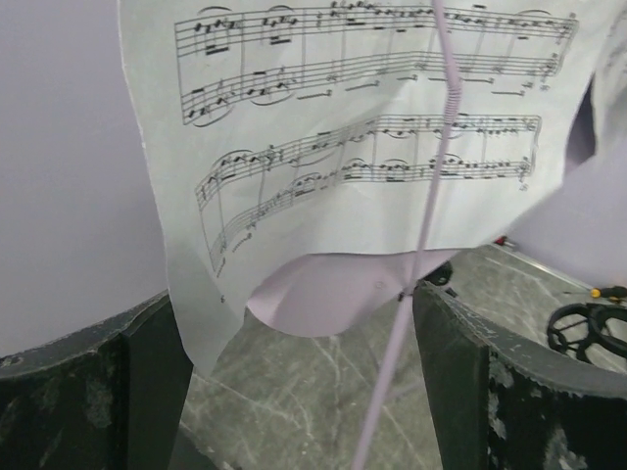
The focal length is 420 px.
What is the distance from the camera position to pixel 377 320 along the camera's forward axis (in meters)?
0.685

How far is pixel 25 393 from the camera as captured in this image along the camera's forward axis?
0.202 ft

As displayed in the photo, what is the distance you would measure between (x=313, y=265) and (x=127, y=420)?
93 mm

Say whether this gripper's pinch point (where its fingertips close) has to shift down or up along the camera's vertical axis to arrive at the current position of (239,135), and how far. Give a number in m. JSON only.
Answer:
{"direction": "up", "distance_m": 0.046}

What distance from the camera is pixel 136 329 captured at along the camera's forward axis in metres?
0.097

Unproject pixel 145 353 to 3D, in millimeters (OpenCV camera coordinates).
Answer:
(-40, 28, 101)

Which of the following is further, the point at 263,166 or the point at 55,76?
the point at 55,76

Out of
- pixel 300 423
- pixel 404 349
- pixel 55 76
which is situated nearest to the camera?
pixel 55 76

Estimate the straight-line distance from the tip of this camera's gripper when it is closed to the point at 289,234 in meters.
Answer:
0.020

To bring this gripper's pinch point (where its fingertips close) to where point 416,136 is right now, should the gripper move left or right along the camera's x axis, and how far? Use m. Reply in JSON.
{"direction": "right", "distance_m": 0.042}

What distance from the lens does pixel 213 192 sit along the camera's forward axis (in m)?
0.117

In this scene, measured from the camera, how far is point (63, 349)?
8.6cm

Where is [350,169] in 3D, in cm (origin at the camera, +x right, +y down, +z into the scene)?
(1.4, -2.4, 15.7)

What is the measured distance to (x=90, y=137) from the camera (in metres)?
0.510

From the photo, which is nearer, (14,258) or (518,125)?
(518,125)

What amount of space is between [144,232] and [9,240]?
0.580 ft

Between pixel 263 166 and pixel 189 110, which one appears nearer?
pixel 189 110

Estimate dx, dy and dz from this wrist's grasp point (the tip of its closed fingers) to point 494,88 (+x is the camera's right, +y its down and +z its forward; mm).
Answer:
(76, -79, 22)

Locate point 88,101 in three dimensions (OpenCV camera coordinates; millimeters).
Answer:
(-259, -154, 492)

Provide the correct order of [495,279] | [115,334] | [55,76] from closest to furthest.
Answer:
[115,334]
[55,76]
[495,279]

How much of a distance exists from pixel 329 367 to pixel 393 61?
543 millimetres

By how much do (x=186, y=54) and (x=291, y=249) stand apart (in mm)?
79

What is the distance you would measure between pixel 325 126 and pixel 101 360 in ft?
0.305

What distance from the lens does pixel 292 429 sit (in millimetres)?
553

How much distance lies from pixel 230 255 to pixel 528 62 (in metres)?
0.143

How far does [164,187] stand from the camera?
0.334 ft

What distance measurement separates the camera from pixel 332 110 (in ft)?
0.445
